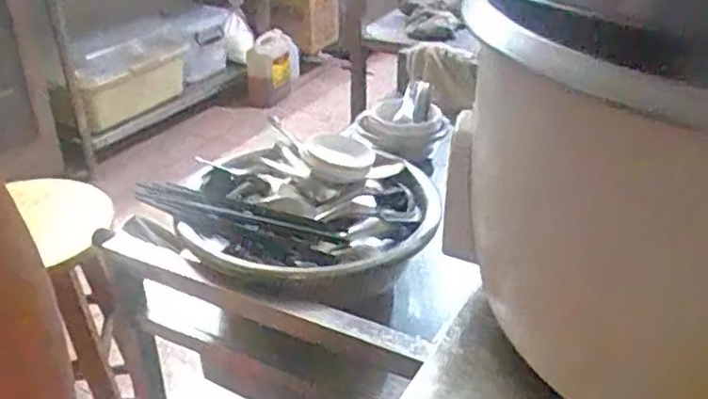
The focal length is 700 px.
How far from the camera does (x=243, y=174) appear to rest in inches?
36.95

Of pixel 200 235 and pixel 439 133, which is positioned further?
pixel 439 133

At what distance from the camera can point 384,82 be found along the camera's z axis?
1.656 metres

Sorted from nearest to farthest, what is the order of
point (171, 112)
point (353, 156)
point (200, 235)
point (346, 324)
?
point (346, 324) < point (200, 235) < point (353, 156) < point (171, 112)

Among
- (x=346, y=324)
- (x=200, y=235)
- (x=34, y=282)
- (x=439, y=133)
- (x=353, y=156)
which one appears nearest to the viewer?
(x=34, y=282)

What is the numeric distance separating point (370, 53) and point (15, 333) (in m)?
1.486

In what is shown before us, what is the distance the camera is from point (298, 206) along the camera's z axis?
2.778 feet

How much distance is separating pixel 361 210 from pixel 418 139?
0.345 meters

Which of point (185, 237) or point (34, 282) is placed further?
point (185, 237)

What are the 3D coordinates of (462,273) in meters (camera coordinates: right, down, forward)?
(0.143, 0.097, 0.923)

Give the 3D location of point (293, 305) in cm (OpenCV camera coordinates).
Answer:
(-6.1, 10.7, 71.0)

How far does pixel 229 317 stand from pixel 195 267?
6.7 cm

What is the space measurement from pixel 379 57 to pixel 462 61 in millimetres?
428

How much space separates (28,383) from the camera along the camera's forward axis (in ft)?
1.123

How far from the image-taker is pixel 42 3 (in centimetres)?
223.5

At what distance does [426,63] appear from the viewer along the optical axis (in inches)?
57.17

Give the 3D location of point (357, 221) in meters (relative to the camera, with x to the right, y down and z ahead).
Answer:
(0.004, 0.027, 0.851)

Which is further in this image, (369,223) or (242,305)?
(369,223)

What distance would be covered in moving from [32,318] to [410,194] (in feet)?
1.877

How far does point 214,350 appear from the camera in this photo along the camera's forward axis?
0.802 metres

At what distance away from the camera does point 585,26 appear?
43.7cm

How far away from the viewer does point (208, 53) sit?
2816 millimetres

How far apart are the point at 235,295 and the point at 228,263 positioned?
1.43 inches
